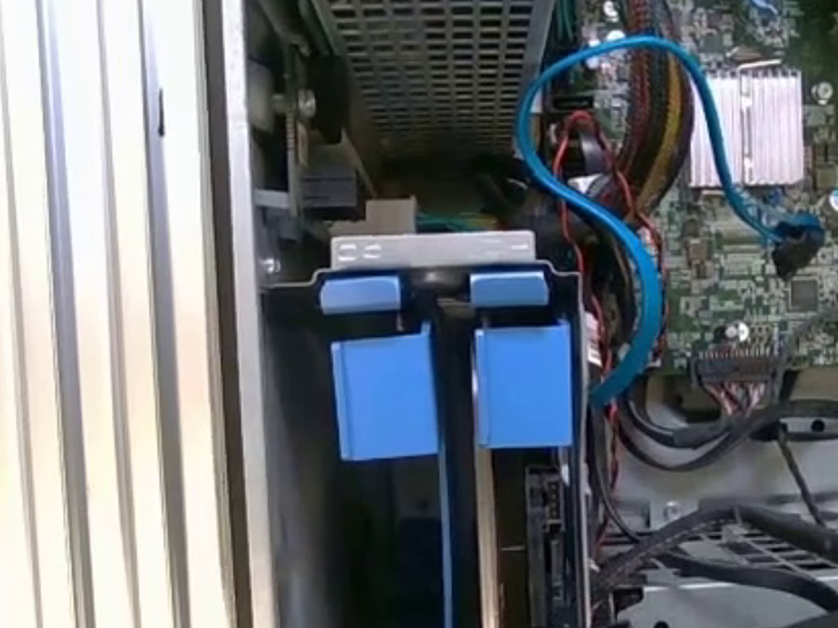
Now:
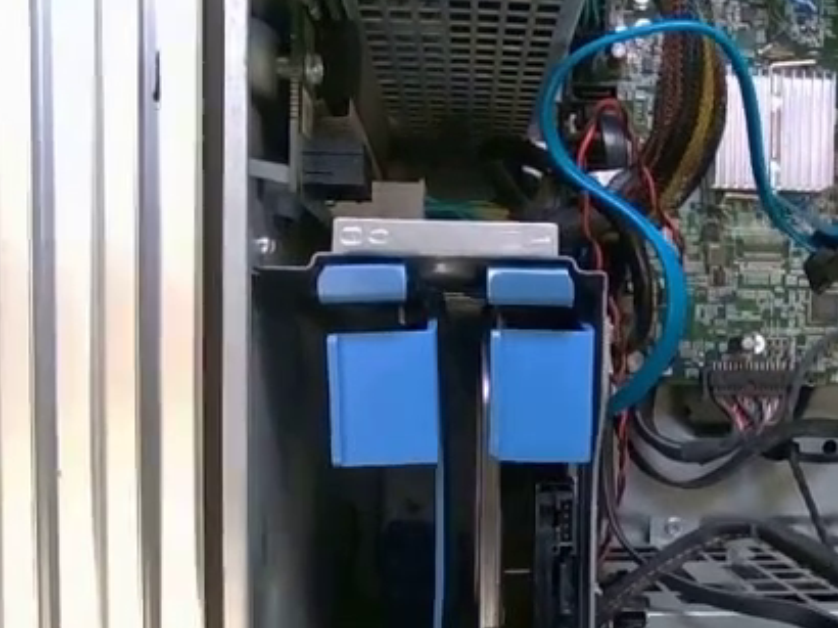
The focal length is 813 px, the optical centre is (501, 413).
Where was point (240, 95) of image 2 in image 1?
[242, 134]
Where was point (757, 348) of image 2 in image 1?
[741, 336]
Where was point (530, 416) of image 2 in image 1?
[515, 406]
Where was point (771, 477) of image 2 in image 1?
[763, 458]
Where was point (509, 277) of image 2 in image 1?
[490, 281]
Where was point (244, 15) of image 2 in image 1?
[241, 61]
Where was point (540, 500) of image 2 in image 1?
[530, 482]
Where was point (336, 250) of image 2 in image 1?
[334, 266]
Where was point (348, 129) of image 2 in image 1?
[342, 155]
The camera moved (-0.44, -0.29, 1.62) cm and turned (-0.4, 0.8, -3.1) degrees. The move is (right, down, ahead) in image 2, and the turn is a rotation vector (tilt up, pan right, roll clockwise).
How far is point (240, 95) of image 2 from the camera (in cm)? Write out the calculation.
Same point in image 1: (242, 134)
Lens distortion: small
With the camera's turn undone = (242, 134) rotated by (0.4, -0.8, 3.1) degrees = (245, 112)
Parallax in y = 112 - 95 = 17 px
Pixels from centre = 112 - 413 = -301 px
Depth = (focal length · move down - pixels from centre · move ahead) / parallax = (813 · (-0.29) - (-301) · 1.62) / 17 = (-235.77 - (-487.62)) / 17 = 251.85 / 17 = 14.8 cm
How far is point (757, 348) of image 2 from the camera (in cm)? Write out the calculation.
Same point in image 1: (741, 336)
Lens distortion: small
With the camera's turn undone = (741, 336) rotated by (0.4, -0.8, 3.1) degrees = (733, 343)
Parallax in x = 733 - 757 = -24 px
Pixels from centre = 733 - 501 = 232 px
Depth = (focal length · move right - pixels from centre · move ahead) / parallax = (813 · (-0.44) - 232 · 1.62) / (-24) = (-357.72 - 375.84) / (-24) = -733.56 / (-24) = 30.6 cm
